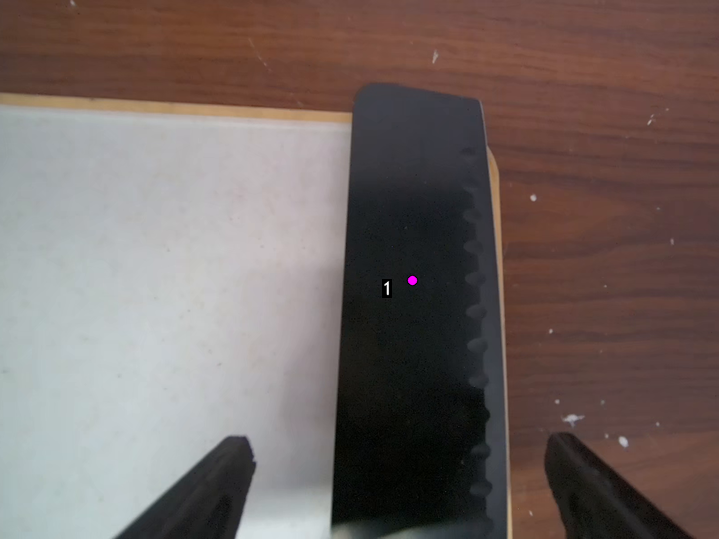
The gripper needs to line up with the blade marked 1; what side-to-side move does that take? Roughly 1.0 cm to the right.
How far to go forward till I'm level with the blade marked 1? 4.7 cm in the pointing direction.
